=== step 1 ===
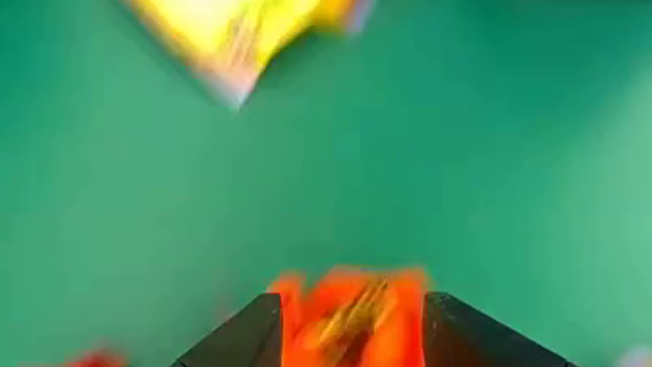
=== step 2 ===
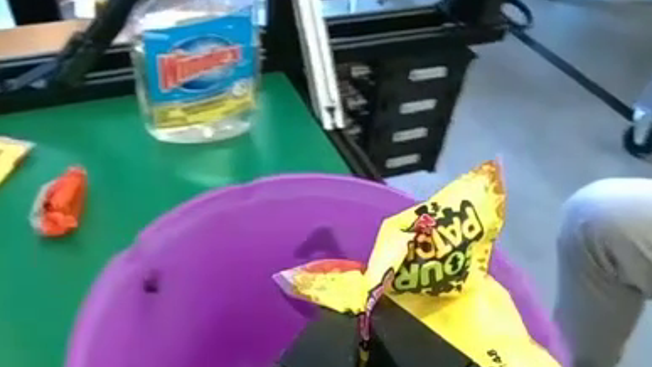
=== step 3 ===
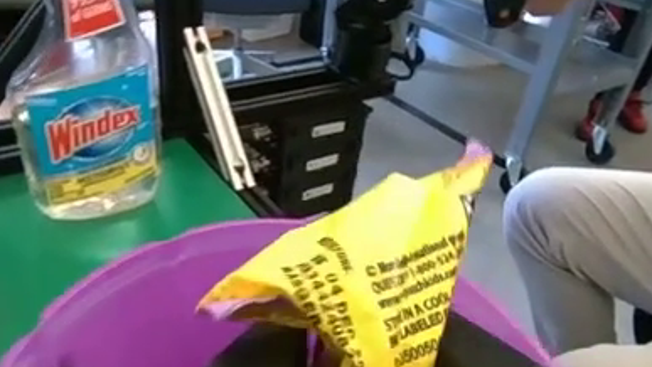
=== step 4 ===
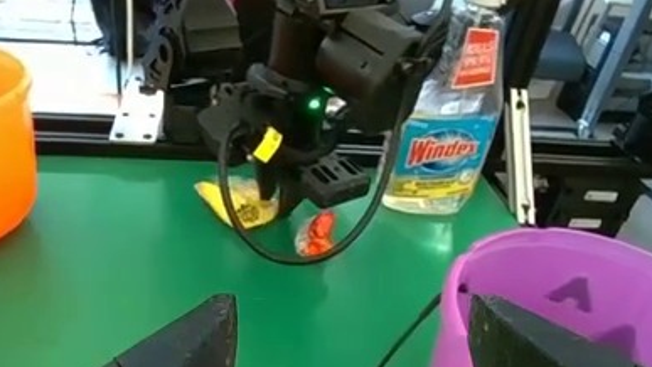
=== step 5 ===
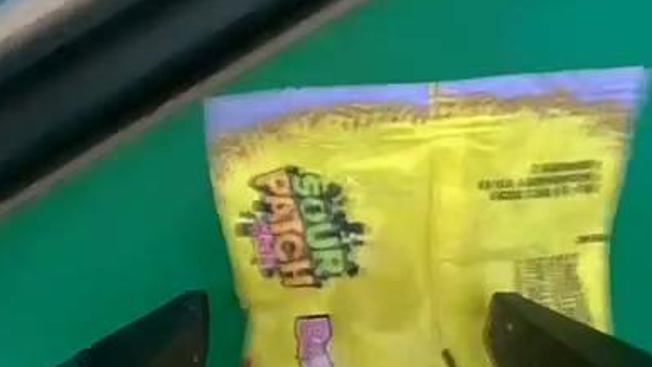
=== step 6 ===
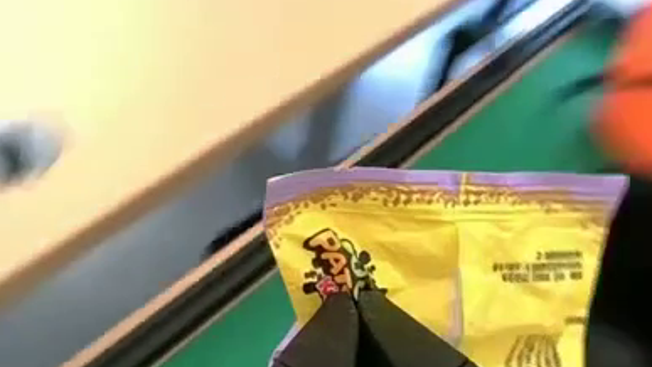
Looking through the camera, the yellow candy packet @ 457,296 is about 0.125 m away.
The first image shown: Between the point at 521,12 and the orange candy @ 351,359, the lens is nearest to the orange candy @ 351,359.
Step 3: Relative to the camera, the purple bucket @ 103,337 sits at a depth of 0.191 m.
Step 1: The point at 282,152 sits 0.190 m from the camera.
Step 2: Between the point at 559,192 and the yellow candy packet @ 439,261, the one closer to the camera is the yellow candy packet @ 439,261.
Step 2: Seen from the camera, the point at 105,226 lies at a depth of 0.395 m.
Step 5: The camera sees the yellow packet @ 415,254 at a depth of 0.107 m.
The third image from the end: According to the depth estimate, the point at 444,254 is 0.536 m from the camera.
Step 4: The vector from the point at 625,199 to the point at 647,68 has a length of 2.581 m.
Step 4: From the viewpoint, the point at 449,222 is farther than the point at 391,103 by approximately 0.194 m.
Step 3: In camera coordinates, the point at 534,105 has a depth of 1.922 m.
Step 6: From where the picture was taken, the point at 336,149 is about 0.482 m away.
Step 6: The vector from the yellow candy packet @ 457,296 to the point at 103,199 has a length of 0.313 m.
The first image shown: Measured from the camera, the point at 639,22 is 0.249 m away.
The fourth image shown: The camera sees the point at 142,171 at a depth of 0.576 m.
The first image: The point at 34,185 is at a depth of 0.167 m.
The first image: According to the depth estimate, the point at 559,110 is 0.223 m from the camera.
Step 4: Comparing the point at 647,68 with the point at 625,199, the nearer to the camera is the point at 625,199.
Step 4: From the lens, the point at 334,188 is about 0.452 m away.
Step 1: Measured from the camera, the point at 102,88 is 0.185 m away.
